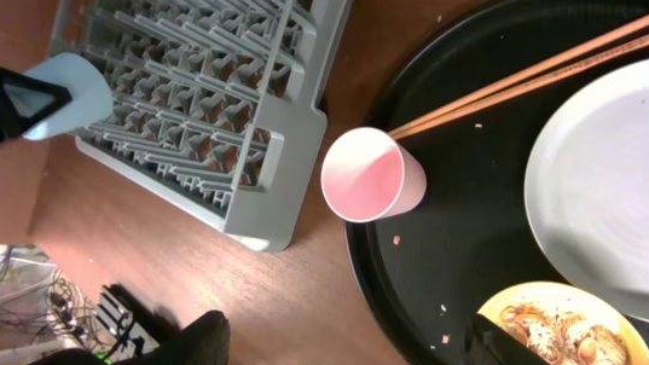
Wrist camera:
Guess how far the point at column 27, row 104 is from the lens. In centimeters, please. 36.5 cm
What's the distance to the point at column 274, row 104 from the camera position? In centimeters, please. 38.6 cm
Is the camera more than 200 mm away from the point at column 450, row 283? yes
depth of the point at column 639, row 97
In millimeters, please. 283 mm
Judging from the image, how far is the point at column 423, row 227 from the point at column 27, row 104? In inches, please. 15.0 in
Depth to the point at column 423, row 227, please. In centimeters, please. 37.4 cm
